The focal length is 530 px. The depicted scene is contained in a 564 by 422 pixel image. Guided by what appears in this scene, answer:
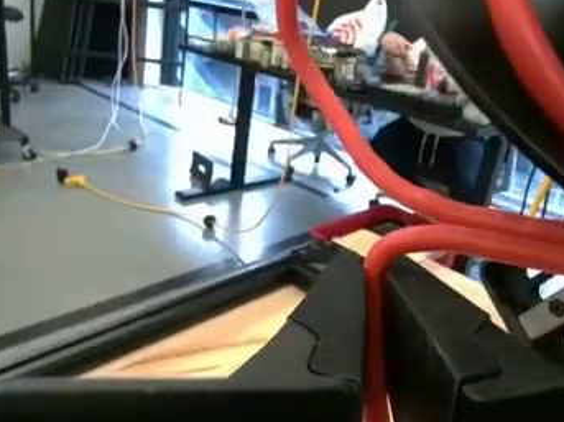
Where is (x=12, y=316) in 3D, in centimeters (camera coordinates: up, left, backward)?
(-34.3, 88.0, -180.3)

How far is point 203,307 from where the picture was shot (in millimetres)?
471

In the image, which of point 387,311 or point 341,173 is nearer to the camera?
point 387,311

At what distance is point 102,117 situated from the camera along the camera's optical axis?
408.1 centimetres

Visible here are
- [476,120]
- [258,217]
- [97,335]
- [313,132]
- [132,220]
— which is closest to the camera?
[97,335]

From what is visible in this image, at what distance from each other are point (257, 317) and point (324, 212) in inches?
97.47

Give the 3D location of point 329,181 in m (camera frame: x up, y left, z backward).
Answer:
(0.194, -0.315, -3.456)

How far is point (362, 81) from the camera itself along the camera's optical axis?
1.952 meters

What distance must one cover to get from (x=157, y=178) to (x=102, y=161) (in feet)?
1.320

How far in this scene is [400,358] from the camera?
0.080 m

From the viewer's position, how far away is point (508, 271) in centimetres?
19.5

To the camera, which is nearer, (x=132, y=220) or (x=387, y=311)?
(x=387, y=311)

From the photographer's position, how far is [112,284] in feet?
6.710

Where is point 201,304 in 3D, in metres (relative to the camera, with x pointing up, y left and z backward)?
(-0.081, 0.069, -0.471)

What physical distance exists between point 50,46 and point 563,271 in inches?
185.29

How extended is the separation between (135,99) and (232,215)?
212.5 centimetres

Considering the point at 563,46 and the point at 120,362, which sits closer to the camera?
the point at 563,46

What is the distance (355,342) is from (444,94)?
1.824m

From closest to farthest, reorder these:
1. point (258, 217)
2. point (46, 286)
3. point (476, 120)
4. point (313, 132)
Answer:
point (476, 120)
point (46, 286)
point (258, 217)
point (313, 132)

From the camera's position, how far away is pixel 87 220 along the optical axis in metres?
2.520

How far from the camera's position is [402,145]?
2500 mm

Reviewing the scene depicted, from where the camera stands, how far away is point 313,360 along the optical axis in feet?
0.207

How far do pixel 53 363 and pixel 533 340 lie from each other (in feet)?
1.053
